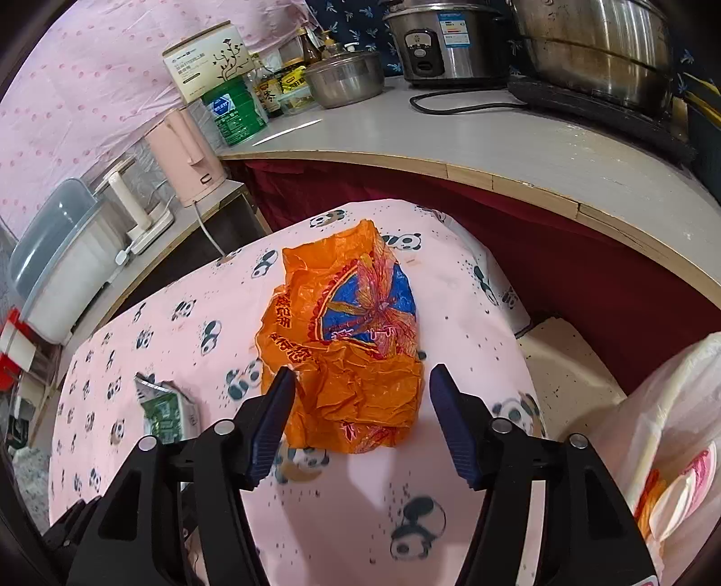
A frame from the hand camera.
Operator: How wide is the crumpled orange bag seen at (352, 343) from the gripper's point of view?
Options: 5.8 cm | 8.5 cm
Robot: 8.5 cm
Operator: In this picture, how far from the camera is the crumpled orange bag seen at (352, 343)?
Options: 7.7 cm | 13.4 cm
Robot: 13.4 cm
